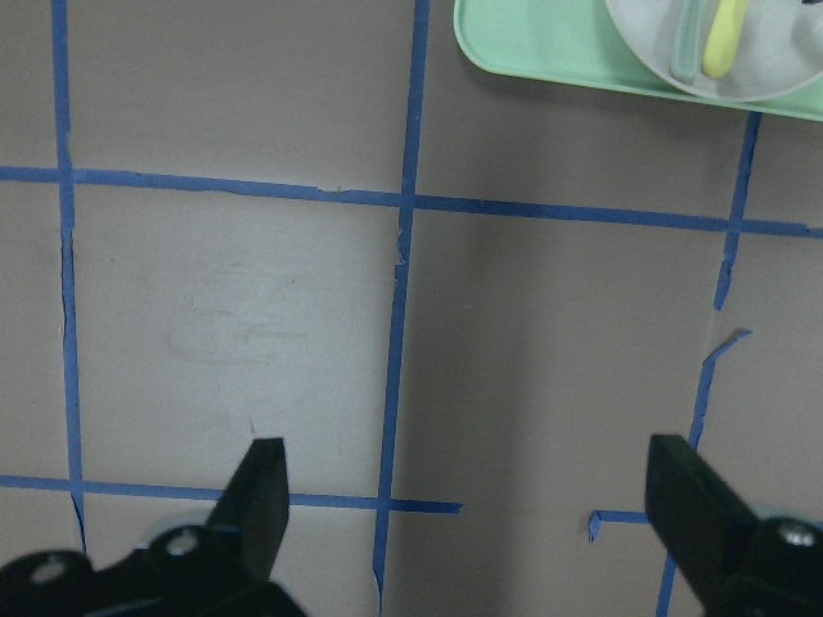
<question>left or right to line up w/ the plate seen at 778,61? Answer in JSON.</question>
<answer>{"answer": "right"}</answer>
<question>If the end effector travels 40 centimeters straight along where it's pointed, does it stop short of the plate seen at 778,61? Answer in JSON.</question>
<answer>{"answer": false}</answer>
